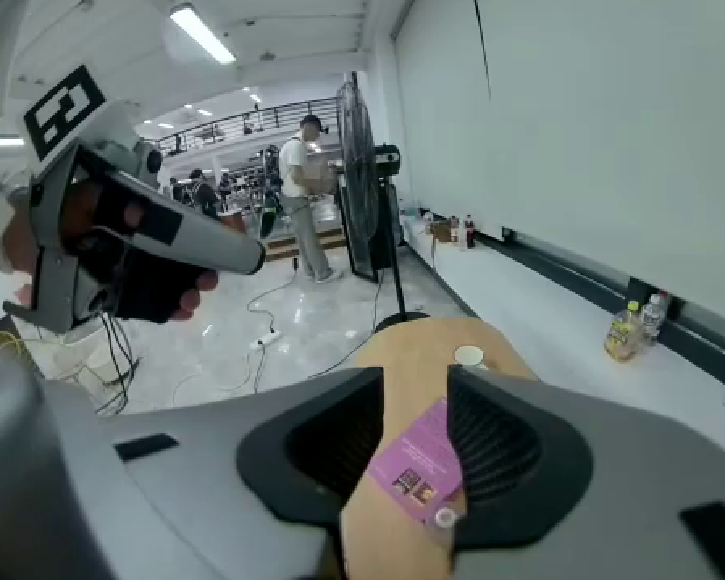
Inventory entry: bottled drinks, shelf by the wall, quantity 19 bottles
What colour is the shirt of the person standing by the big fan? The shirt is white.
Compute the depth of the booklet at pixel [419, 459] in camera coordinates. Answer in feet. About 1.5 feet
What is the distance between the camera and the spot at pixel [270, 49]? Answer in feet. About 7.7 feet
Report the depth value at the spot at pixel [553, 163]. Answer in feet. About 2.3 feet
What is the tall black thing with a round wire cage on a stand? A pedestal fan
In terms of distance to the camera, which is greater: the spot at pixel [297, 340] or the spot at pixel [377, 60]? The spot at pixel [377, 60]
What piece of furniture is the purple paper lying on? A wooden table
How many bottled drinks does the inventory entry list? The inventory entry lists 19 bottles.
